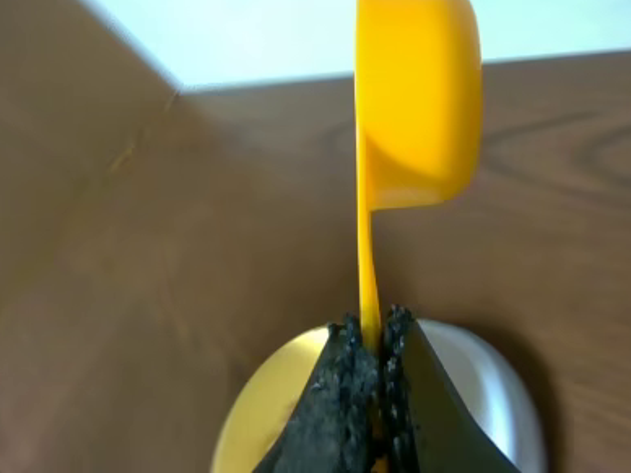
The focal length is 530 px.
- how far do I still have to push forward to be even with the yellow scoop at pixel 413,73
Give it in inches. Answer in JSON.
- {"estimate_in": 1.6}
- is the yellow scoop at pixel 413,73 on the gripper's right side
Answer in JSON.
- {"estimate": true}
